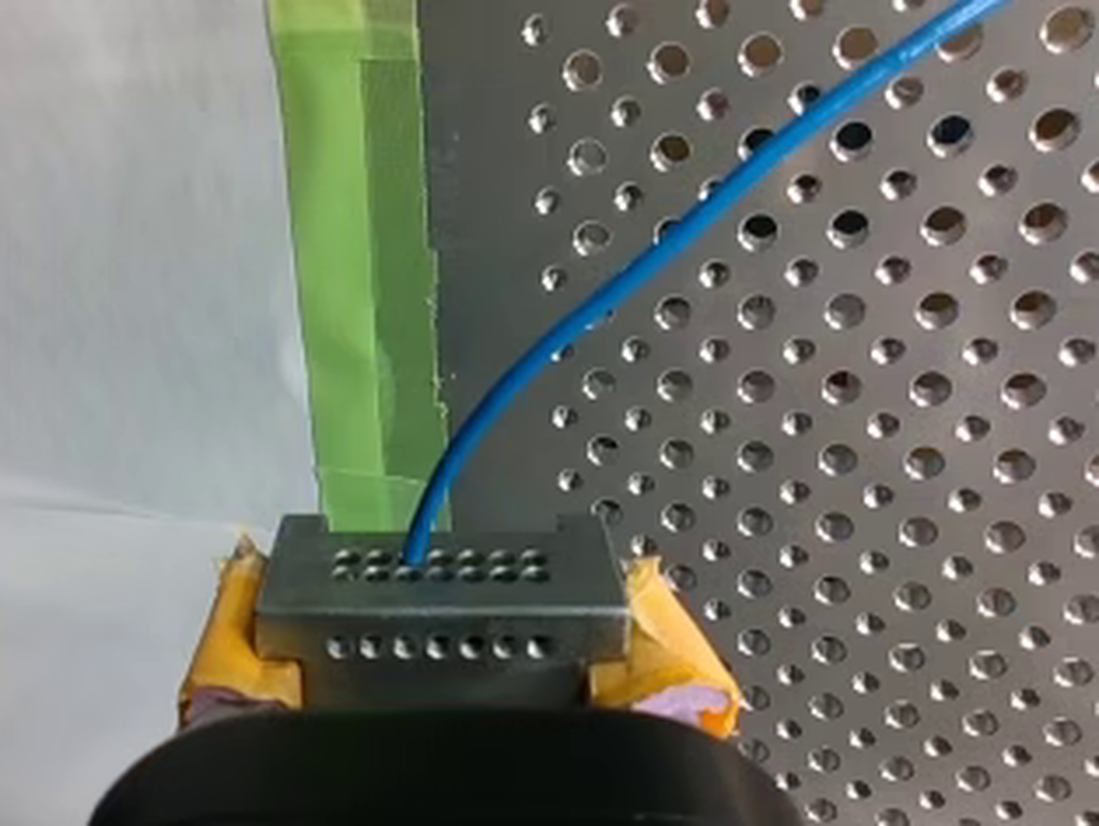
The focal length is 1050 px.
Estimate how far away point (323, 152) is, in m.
0.282
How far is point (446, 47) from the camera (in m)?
0.259
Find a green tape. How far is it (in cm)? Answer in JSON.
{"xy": [348, 50], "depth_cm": 26.7}
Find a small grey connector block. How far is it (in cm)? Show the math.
Location: (474, 628)
Edge pixels: (257, 610), (624, 610)
Apparent size = 624 - 257 = 367 px
Physical size ≈ 4.2 cm
Distance = focal length · physical size / apparent size = 1050 · 4.2 / 367 = 12.0 cm
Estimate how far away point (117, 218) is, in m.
0.321
